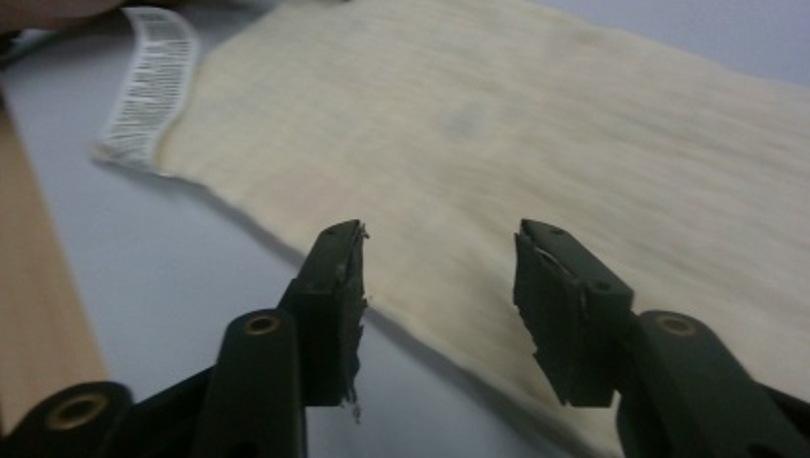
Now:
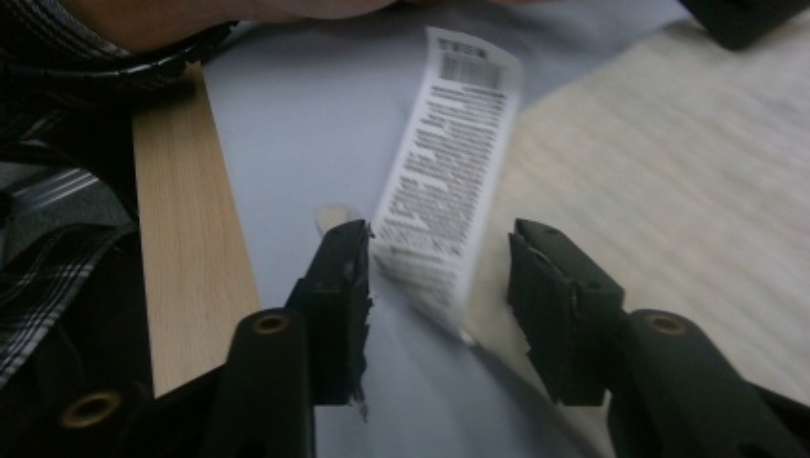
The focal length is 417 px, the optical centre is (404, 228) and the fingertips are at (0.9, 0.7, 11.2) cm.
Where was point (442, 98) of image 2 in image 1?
[151, 53]
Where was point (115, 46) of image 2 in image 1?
out of view
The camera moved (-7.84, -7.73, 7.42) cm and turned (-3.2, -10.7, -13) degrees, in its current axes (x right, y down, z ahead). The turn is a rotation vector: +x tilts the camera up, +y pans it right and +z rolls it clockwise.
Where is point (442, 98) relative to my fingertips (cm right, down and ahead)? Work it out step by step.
Same point in image 1: (151, 53)
Lens distortion: small
Corrected for the turn = (151, 53) rotated by (3.2, 10.7, 13) degrees = (286, -1)
Shift in x = 286 - 442 = -156 px
Pixels from centre = 286 - 404 = -118 px
Depth = (focal length * move right - pixels from centre * move ahead) / shift = (417 * (-7.84) - (-118) * 7.42) / (-156) = (-3269.28 - (-875.56)) / (-156) = -2393.72 / (-156) = 15.3 cm
Right of the camera = (x - centre x) * depth / focal length = (442 - 404) * 15.3 / 417 = 1.4 cm
Down from the camera = (y - centre y) * depth / focal length = (98 - 228) * 15.3 / 417 = -4.8 cm
From the fingertips = (right, down, depth) - fingertips = (1.4, -4.8, 15.3) - (0.9, 0.7, 11.2) = (0.5, -5.5, 4.1) cm
If I closed now, would that point be between the fingertips? no
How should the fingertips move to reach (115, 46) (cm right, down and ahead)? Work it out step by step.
Same point in image 1: out of view, so can't triangulate
Depth ~ 16.9 cm
Right of the camera ~ -11.8 cm
Down from the camera ~ -7.5 cm
From the fingertips = (right, down, depth) - fingertips = (-11.8, -7.5, 16.9) - (0.9, 0.7, 11.2) = (-12.7, -8.2, 5.7) cm
If I closed now, would that point be between the fingertips? no
